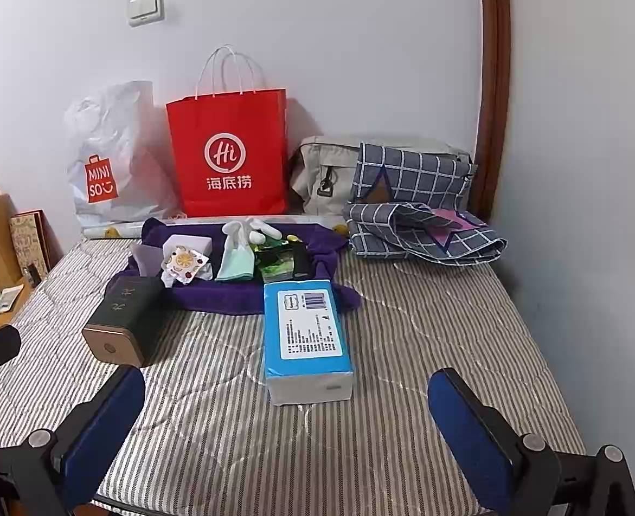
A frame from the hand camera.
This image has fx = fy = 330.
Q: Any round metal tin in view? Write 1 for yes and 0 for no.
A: 0
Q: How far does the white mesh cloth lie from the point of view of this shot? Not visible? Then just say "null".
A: null
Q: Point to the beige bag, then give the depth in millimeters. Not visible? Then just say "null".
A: 324,169, 668 mm
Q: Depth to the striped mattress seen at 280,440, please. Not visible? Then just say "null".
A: 307 mm
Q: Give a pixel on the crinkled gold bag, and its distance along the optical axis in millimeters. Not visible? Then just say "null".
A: null
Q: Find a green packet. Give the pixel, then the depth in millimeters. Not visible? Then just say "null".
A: 277,265, 527 mm
